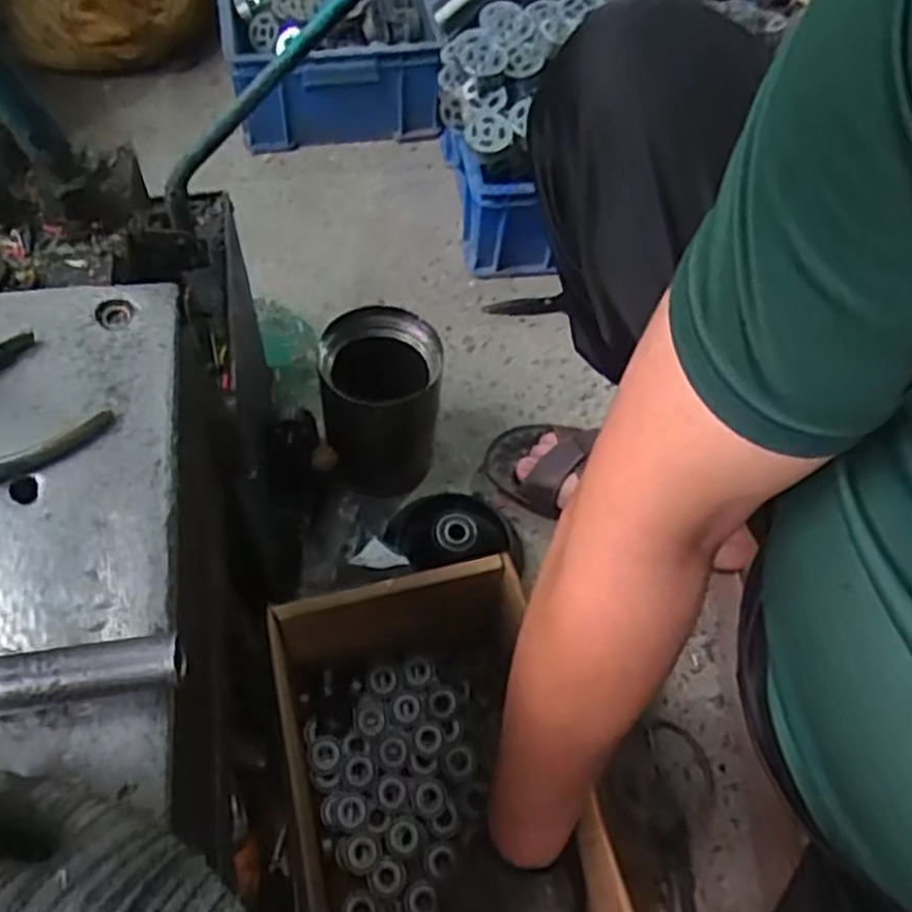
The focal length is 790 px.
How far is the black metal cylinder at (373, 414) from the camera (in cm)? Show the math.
Edges: (380, 306), (380, 498)
Actual size ~ 19.8 cm
Apparent size = 498 - 306 = 192 px
Distance = focal length * actual size / apparent size = 790 * 19.8 / 192 = 81.5 cm
